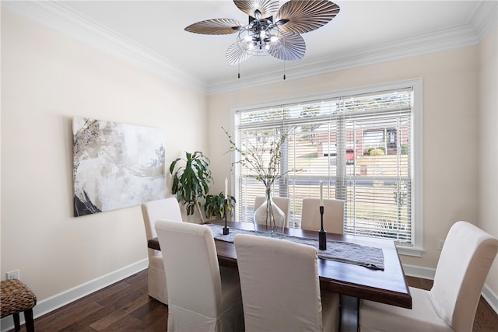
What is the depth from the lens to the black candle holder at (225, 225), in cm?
219.9
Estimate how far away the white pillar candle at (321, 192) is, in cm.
178.0
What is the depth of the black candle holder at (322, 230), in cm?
175.7
